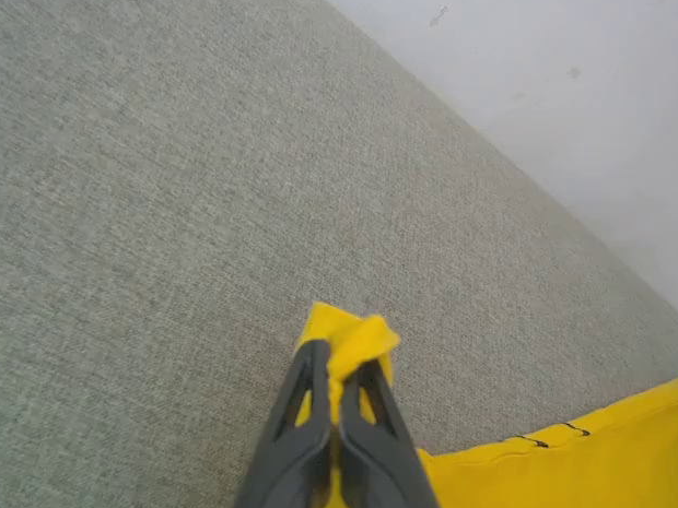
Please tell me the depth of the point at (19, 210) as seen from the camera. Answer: 15.8 centimetres
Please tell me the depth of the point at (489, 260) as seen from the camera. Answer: 30.2 centimetres
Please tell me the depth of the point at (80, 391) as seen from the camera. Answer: 14.6 centimetres
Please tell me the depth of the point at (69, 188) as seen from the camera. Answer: 17.0 centimetres
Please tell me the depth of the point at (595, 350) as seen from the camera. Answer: 33.0 centimetres
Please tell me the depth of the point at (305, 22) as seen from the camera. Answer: 32.0 centimetres
